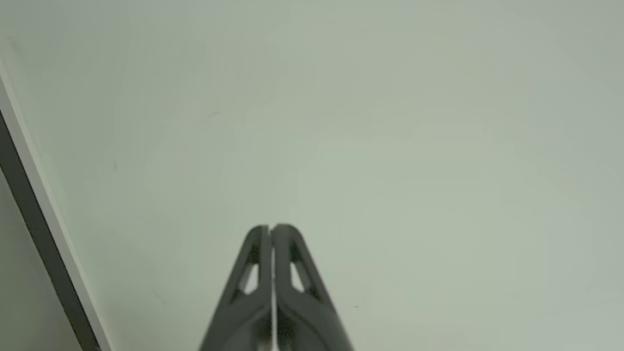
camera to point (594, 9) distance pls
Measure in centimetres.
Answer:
Depth: 60 centimetres.
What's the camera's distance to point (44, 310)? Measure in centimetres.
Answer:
The depth is 72 centimetres.
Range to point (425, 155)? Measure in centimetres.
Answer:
About 67 centimetres from the camera.
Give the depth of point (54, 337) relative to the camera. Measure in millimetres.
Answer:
740 millimetres, roughly.
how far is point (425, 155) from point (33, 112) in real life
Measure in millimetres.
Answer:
I get 616 millimetres.
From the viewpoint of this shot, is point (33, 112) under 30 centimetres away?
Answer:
no
